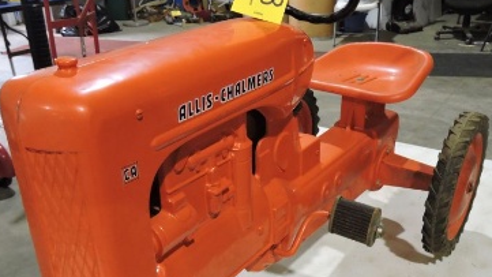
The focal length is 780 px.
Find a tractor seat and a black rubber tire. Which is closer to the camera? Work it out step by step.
Tractor seat: at (372, 71), depth ≈ 149.1 cm
Black rubber tire: at (450, 184), depth ≈ 131.3 cm
Depths: 131.3 < 149.1
Closer: black rubber tire
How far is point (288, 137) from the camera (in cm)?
120.7
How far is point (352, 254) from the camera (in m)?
1.433
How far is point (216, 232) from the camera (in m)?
1.082
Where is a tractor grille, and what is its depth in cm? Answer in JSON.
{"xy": [68, 240], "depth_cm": 91.2}
